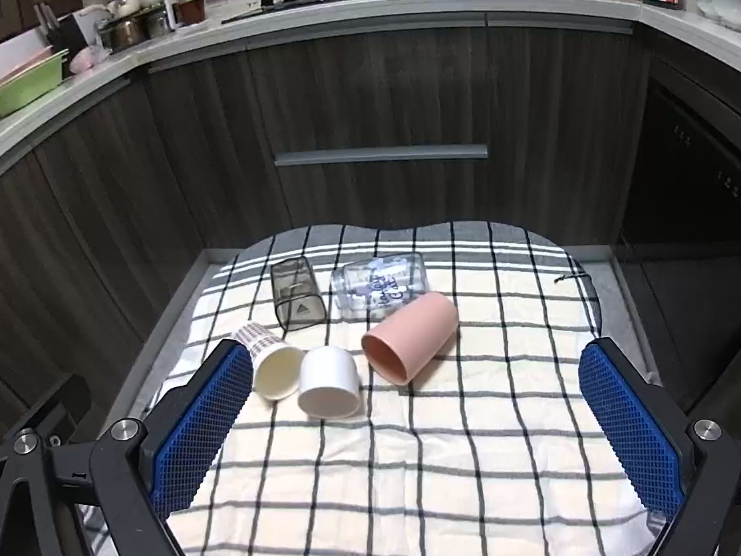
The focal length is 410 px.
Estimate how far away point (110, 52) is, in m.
1.11
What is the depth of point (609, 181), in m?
1.05
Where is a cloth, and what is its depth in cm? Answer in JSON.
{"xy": [473, 501], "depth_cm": 33.5}
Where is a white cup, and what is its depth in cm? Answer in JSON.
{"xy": [329, 384], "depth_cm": 39.2}
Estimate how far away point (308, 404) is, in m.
0.40
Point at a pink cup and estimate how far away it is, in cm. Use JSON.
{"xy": [410, 335], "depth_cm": 43.9}
